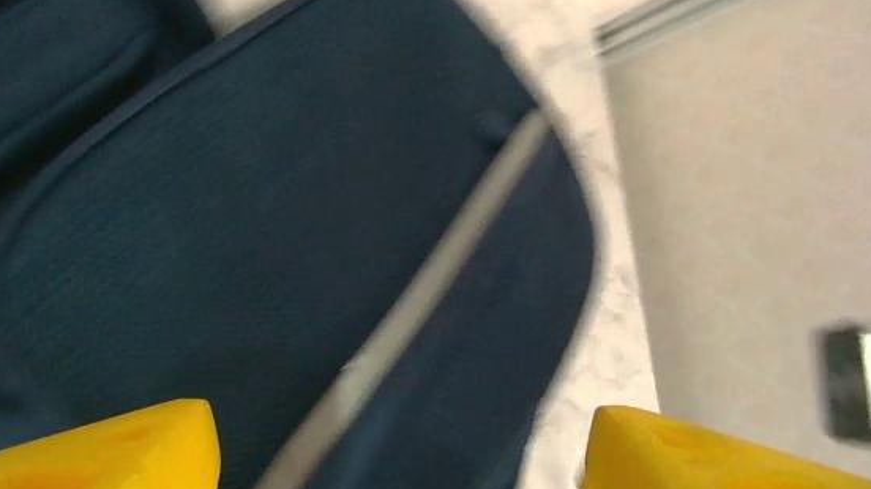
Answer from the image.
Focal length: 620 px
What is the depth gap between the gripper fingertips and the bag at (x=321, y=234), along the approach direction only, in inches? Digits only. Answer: 4.2
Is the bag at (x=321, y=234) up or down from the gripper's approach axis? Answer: down
